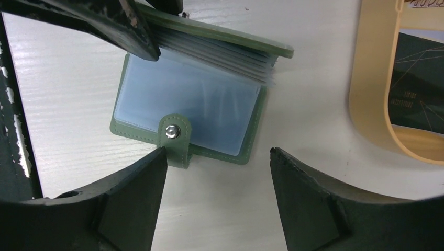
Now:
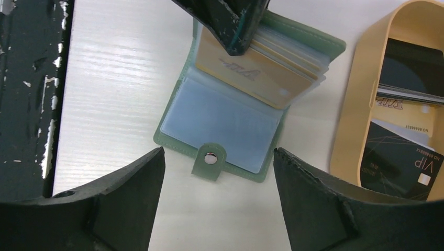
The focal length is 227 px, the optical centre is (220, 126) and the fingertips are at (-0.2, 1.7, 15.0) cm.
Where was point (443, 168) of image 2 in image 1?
out of view
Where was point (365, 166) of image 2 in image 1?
[396, 97]
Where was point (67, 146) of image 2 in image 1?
[39, 140]
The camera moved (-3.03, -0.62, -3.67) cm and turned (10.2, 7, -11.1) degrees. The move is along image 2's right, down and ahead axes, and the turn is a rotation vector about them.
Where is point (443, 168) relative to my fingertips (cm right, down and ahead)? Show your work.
Match in image 1: out of view, so can't triangulate
Depth by eye ≈ 20.1 cm
Right of the camera ≈ 19.9 cm
Down from the camera ≈ 3.8 cm
Offset = (right, down, depth) - fingertips = (19.9, 3.8, 20.1) - (-0.2, 1.7, 15.0) = (20.1, 2.1, 5.1) cm
Between the fingers? no
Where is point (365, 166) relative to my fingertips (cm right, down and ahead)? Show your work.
Match in image 1: (396, 97)
Lens distortion: small
Without the rotation = (396, 97) rotated by (-10.2, -7, 11.1) degrees = (355, 167)
Parallax in x = 355 - 365 = -10 px
Pixels from centre = 355 - 220 = 135 px
Depth = (focal length * move right - pixels from centre * move ahead) / parallax = (227 * (-3.03) - 135 * (-3.67)) / (-10) = (-687.81 - (-495.45)) / (-10) = -192.36 / (-10) = 19.2 cm
Right of the camera = (x - centre x) * depth / focal length = (365 - 220) * 19.2 / 227 = 12.3 cm
Down from the camera = (y - centre y) * depth / focal length = (166 - 126) * 19.2 / 227 = 3.4 cm
Offset = (right, down, depth) - fingertips = (12.3, 3.4, 19.2) - (-0.2, 1.7, 15.0) = (12.5, 1.7, 4.2) cm
Between the fingers? no
